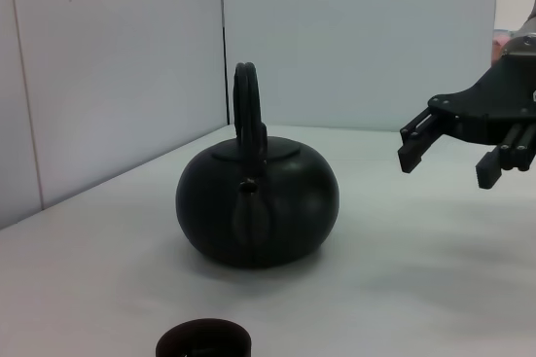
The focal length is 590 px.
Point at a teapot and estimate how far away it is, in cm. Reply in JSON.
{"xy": [259, 195], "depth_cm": 38.5}
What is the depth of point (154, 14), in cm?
77.8
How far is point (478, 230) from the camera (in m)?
0.515
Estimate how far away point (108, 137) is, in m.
0.722
